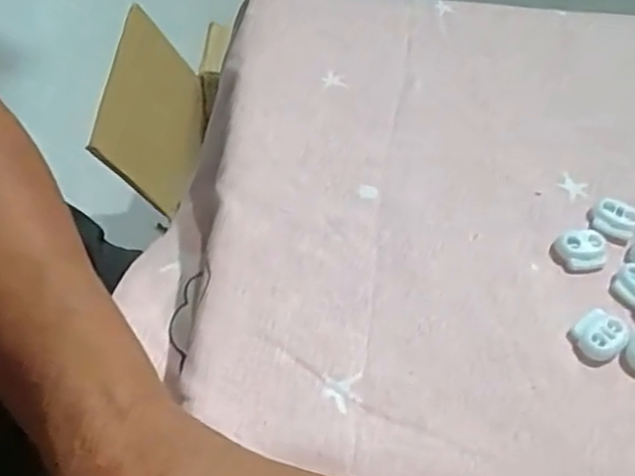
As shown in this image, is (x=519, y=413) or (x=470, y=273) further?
(x=470, y=273)

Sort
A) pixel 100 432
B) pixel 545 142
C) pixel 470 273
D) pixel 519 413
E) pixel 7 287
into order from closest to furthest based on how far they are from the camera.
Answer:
pixel 100 432, pixel 7 287, pixel 519 413, pixel 470 273, pixel 545 142

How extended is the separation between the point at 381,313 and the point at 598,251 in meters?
0.101

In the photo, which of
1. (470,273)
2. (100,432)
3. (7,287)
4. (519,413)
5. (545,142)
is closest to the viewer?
(100,432)

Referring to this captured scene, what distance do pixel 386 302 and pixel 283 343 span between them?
0.148 feet

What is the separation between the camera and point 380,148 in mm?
325

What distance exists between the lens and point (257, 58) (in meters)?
0.358

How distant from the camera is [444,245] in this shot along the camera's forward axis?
29.1cm

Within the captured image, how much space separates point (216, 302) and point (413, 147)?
0.410ft

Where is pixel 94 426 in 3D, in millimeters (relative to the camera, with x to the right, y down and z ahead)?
(-54, 46, 169)

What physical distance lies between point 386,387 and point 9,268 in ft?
0.439

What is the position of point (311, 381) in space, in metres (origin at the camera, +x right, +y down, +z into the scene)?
(-0.002, 0.053, 0.252)

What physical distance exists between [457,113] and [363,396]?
16.2 centimetres

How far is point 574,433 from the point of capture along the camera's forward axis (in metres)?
0.244

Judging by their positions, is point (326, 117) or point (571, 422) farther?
point (326, 117)

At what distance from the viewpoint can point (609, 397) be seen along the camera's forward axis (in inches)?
10.02

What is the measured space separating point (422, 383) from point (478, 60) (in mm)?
192

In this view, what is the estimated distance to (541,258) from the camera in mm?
290

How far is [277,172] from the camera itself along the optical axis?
31.1 cm

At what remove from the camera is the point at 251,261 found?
0.280m

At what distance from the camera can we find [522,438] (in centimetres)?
24.0

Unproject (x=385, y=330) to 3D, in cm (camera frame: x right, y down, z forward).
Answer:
(2.6, 3.6, 26.4)

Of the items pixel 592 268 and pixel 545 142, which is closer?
pixel 592 268
